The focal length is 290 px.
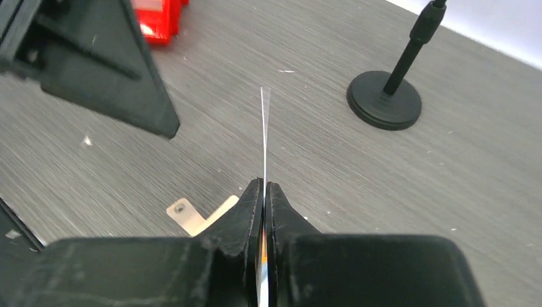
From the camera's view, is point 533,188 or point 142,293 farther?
point 533,188

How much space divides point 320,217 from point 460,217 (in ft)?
0.561

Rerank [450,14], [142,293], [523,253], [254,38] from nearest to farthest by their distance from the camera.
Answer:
[142,293], [523,253], [254,38], [450,14]

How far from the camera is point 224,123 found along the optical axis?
0.386 meters

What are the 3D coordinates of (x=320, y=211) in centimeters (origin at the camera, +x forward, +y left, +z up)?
(32.9, -5.6, -6.6)

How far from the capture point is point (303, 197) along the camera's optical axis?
0.337 metres

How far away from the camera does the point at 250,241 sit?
0.075 meters

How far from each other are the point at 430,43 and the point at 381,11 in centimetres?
11.9

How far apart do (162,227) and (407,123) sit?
340 millimetres

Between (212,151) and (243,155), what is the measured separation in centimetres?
3.8

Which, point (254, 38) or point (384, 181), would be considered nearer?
point (384, 181)

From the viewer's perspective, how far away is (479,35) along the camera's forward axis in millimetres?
570

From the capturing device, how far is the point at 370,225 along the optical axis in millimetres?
326

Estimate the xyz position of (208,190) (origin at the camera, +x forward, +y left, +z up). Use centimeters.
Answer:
(32.9, 7.1, -4.2)

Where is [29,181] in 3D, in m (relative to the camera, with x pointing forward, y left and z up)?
(0.315, 0.265, -0.031)

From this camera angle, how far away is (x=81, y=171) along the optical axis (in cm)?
32.7

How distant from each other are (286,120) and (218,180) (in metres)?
0.126

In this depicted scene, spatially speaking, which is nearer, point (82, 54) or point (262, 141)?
point (82, 54)

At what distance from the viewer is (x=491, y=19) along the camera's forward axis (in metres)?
0.546

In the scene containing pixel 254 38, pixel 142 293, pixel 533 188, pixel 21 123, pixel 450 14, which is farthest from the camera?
pixel 450 14

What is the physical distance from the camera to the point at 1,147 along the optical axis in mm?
334

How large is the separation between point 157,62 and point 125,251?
460mm

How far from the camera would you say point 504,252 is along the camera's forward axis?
32.4 centimetres
